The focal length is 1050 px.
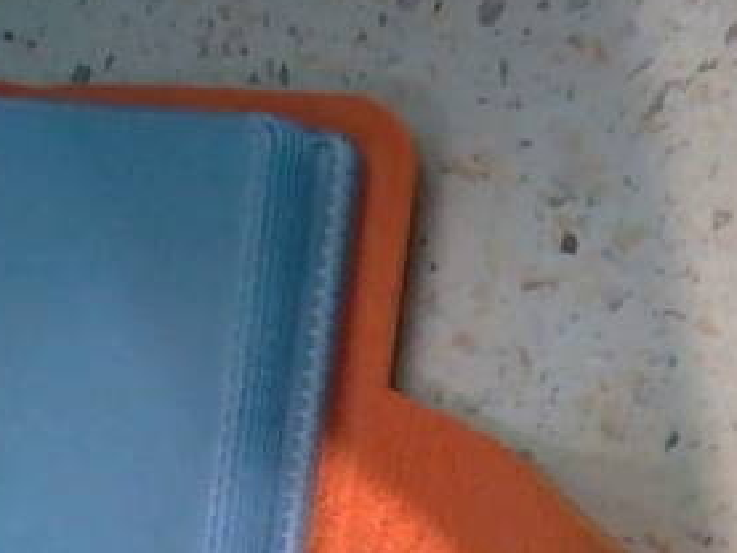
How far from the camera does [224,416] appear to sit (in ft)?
0.356

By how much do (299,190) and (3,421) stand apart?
0.047 meters

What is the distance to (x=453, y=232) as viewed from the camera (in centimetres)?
11.1

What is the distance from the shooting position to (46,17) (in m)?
0.153

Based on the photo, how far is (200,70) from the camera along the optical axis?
135 millimetres

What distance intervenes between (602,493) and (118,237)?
0.058 m

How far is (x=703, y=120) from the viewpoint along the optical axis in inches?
3.80

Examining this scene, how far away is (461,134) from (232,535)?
4.8 centimetres

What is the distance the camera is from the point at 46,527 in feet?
0.398

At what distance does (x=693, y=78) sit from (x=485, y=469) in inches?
1.68

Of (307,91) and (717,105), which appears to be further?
(307,91)

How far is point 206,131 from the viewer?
11.1cm

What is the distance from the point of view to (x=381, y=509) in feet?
0.350

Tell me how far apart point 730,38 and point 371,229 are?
4.1 centimetres

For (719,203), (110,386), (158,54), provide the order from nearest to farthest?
(719,203) < (110,386) < (158,54)

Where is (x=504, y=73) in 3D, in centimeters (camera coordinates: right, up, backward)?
(1.4, 2.1, -11.0)

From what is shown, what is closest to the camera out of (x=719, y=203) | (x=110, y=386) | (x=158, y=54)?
(x=719, y=203)

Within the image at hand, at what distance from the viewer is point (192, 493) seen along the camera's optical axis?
0.110 metres

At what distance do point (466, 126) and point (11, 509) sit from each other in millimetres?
68

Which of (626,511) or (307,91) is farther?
(307,91)

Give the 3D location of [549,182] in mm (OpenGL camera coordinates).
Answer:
(19, 10, -105)

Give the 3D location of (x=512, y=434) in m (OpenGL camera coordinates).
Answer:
(0.015, -0.016, -0.105)
